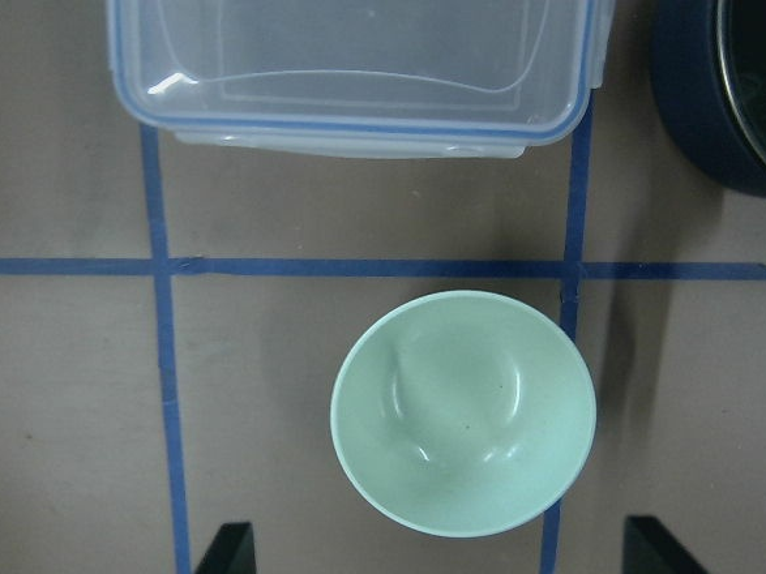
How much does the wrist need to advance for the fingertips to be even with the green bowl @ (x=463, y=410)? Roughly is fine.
The green bowl @ (x=463, y=410) is 20cm ahead.
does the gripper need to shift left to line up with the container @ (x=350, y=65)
Yep.
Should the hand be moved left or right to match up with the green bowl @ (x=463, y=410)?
Right, that's it.
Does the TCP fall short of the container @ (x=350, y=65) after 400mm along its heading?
Nope.
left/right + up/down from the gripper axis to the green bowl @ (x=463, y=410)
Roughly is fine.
It's 3cm right and 2cm down.
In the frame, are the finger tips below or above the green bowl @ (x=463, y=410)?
The finger tips appear below the green bowl @ (x=463, y=410) in the frame.
